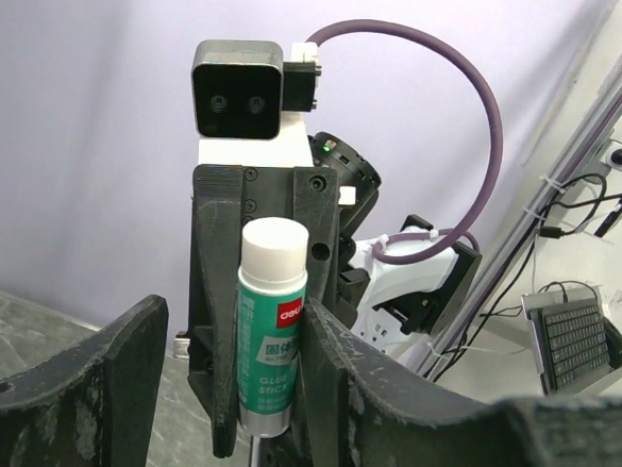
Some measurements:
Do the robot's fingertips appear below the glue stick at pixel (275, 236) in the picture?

yes

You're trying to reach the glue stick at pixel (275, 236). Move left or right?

right

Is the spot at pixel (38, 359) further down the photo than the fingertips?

yes

